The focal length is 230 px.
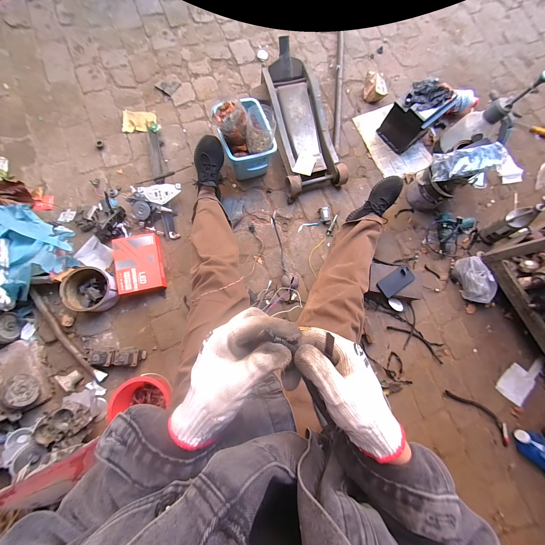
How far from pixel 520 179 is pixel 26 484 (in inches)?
79.67

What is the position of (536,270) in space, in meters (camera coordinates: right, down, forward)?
(0.946, -0.006, 0.833)

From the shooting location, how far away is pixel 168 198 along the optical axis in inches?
35.90

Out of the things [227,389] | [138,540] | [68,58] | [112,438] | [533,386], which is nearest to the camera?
[138,540]

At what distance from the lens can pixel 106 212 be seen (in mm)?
908

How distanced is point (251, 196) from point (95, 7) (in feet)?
3.901

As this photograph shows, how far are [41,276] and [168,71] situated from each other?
3.324 ft

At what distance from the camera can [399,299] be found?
969 mm

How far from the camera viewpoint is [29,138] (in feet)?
3.184

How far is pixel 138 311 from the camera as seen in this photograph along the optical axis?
875mm

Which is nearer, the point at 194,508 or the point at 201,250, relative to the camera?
the point at 194,508

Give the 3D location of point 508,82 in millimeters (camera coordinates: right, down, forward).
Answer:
(1120, -904, 1105)

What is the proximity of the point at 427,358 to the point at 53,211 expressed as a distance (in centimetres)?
159.3

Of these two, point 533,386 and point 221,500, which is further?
point 533,386

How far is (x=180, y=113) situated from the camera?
1038 mm

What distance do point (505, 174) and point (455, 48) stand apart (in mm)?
689

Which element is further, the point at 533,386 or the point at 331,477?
the point at 533,386

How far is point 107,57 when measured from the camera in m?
1.053

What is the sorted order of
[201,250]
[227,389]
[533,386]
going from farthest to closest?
[533,386], [201,250], [227,389]

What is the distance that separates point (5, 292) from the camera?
762 millimetres

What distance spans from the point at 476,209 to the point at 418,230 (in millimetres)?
286

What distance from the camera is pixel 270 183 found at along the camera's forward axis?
100.7 cm

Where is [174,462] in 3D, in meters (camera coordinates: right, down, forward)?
(-0.095, 0.184, 0.225)
